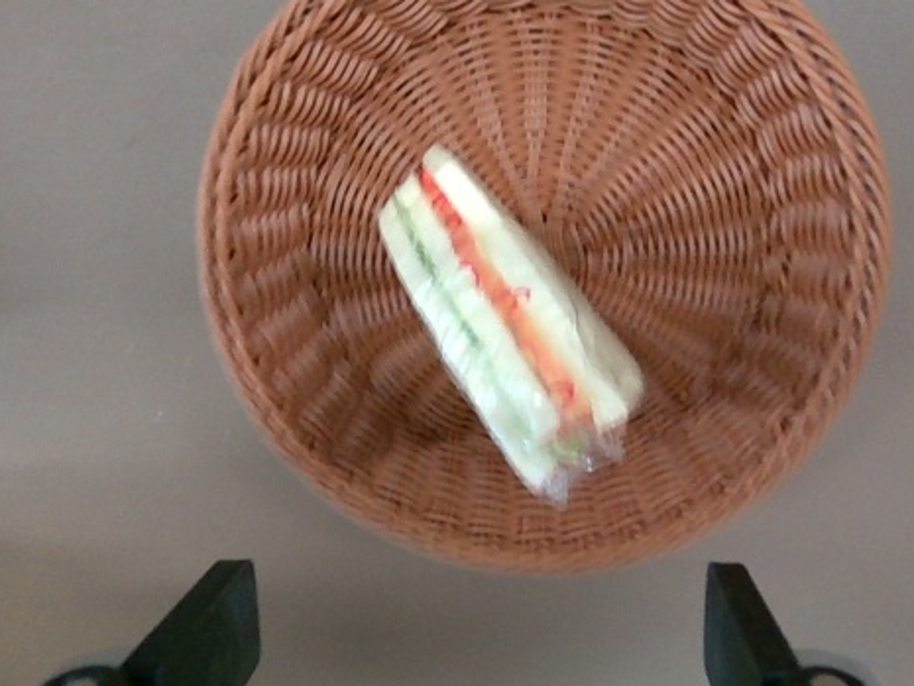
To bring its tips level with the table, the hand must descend 0.229 metres.
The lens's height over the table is 0.370 metres.
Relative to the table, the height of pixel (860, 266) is 0.060 metres.
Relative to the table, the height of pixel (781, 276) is 0.022 metres.
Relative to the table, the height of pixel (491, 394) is 0.108 metres.
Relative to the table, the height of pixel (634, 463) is 0.018 metres.
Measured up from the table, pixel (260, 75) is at 0.057 metres.
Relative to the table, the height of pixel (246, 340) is 0.054 metres.
